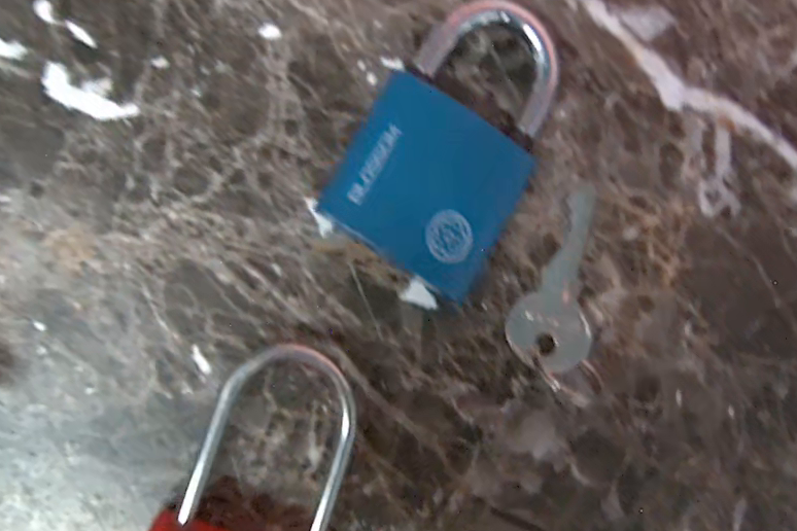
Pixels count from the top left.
If you subtract the horizontal image position of the blue padlock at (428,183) from that of the shackle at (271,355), measured from the left edge, is the result positive?
A: yes B: no
B: no
Suppose the shackle and the key at (545,321) trade spots. Would the shackle then be the one farther left in the image?
A: yes B: no
B: no
If a spotlight crossed the photo starting at the right edge, would it light the key at (545,321) before or after lighting the centre?
A: after B: before
B: before
After applying np.flipud to the image, which would appear lower, the key at (545,321) or the blue padlock?
A: the key B: the blue padlock
B: the blue padlock
